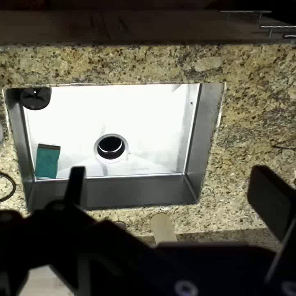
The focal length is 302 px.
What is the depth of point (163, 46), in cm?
64.4
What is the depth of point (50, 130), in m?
0.892
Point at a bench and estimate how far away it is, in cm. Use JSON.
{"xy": [280, 103], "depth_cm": 75.5}
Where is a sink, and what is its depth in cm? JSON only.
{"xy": [144, 190], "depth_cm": 97.9}
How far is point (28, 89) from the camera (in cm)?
77.0
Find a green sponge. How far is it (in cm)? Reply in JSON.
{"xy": [48, 161], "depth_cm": 91.9}
